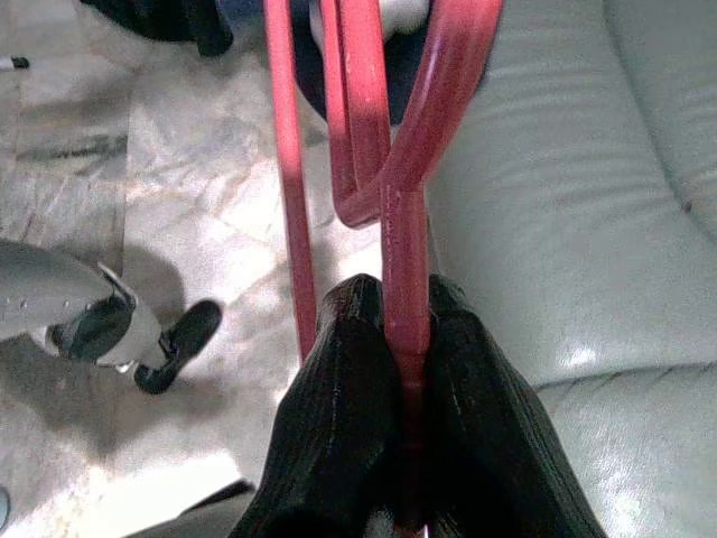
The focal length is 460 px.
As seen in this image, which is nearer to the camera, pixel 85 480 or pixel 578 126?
pixel 578 126

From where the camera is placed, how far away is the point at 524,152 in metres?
0.415

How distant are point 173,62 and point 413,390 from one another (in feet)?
3.784

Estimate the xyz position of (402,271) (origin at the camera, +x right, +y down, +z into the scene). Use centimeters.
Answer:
(0.7, 0.1, 6.8)

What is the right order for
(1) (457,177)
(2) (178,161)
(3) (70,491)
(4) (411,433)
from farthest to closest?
(2) (178,161), (3) (70,491), (1) (457,177), (4) (411,433)

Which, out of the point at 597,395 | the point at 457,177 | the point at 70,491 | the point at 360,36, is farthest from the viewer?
the point at 70,491

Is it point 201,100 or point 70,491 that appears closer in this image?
point 70,491

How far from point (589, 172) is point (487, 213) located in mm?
96

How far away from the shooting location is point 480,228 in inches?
16.55

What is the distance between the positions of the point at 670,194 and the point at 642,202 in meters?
0.035

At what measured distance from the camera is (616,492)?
31.2cm

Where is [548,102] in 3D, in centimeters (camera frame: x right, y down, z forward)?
(18.2, -15.5, 43.4)

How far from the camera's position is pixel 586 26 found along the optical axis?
481 mm

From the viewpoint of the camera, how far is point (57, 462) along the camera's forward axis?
73.7 centimetres

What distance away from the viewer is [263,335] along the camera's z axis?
0.766 metres

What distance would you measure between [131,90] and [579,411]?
106.8cm

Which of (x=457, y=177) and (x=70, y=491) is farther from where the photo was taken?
(x=70, y=491)

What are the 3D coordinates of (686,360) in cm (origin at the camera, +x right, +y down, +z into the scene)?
(25.0, 7.3, 34.4)

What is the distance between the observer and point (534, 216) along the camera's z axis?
1.288 ft

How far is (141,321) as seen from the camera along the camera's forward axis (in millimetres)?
523

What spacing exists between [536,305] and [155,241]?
0.718 metres

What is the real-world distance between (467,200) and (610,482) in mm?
254

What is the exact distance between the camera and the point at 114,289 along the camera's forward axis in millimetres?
473
